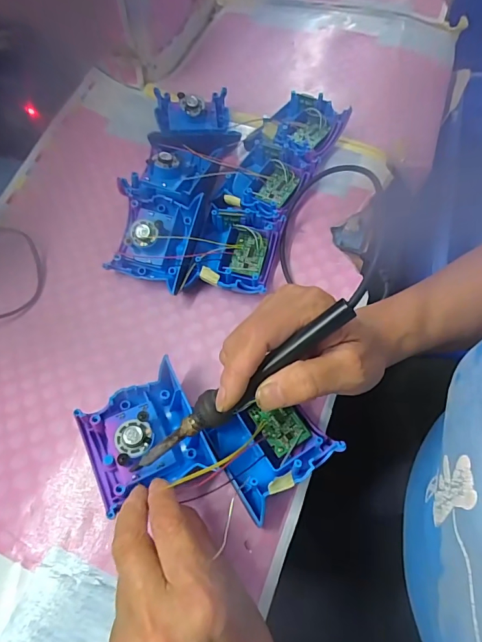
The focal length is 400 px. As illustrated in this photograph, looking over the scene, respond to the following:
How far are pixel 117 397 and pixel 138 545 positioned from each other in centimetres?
12.1

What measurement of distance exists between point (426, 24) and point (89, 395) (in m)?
0.666

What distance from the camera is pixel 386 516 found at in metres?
0.399

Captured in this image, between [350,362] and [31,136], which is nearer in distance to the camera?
[350,362]

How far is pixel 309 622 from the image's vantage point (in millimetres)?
359

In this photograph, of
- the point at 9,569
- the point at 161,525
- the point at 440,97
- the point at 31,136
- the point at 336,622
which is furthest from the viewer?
the point at 440,97

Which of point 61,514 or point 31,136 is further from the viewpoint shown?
point 31,136

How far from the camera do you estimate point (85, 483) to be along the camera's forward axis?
31.1cm

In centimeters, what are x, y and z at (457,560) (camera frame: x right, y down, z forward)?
(12.2, 13.5, 22.7)

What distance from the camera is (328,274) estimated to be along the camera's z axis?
39.3cm

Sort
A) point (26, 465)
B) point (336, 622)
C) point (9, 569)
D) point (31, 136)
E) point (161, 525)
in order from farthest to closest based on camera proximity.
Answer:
1. point (31, 136)
2. point (336, 622)
3. point (26, 465)
4. point (9, 569)
5. point (161, 525)

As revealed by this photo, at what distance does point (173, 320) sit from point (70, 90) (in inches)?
12.33

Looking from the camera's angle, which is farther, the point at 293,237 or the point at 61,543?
the point at 293,237

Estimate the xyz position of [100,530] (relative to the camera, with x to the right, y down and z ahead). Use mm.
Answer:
(-103, 152, 294)

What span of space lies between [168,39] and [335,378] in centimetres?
50.0

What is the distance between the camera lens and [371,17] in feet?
1.904

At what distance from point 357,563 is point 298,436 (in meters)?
0.180

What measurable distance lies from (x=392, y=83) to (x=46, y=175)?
453 millimetres

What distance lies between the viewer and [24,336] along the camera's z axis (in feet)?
1.231

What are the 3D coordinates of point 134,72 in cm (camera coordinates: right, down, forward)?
(-12.7, -29.8, 48.5)

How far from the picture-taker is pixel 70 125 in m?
0.473

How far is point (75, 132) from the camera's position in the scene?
47.1 centimetres

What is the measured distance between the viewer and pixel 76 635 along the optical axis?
26.3 centimetres
